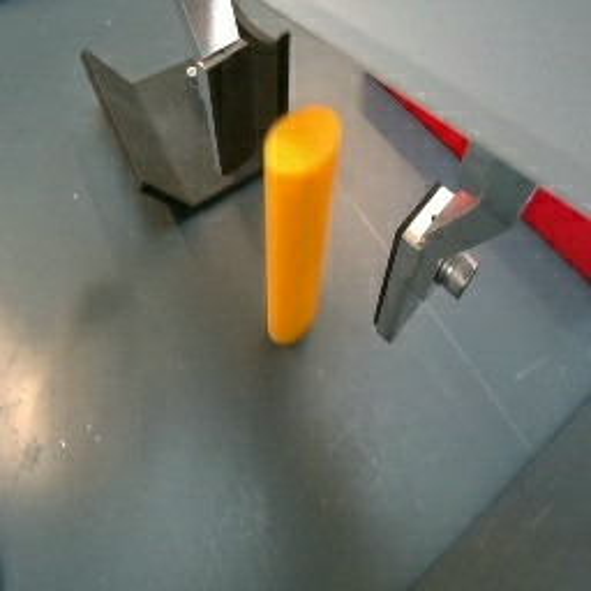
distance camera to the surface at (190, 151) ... 265 millimetres.
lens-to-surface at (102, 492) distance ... 176 millimetres.
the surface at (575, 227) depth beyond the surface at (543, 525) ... 73 millimetres.
